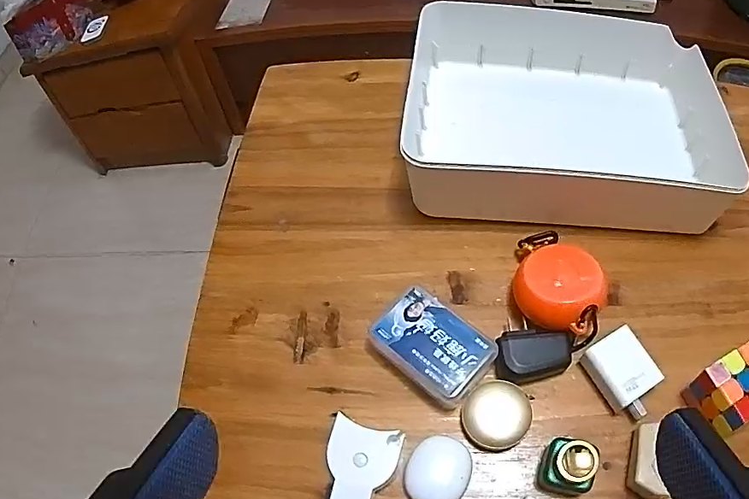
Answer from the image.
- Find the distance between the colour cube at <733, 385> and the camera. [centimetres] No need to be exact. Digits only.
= 34
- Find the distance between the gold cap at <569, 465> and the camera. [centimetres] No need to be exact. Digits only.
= 33
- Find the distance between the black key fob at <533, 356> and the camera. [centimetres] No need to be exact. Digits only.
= 39
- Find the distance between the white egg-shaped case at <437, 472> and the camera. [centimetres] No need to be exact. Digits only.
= 35
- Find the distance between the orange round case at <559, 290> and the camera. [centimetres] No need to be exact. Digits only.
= 39
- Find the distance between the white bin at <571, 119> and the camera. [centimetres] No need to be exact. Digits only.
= 54
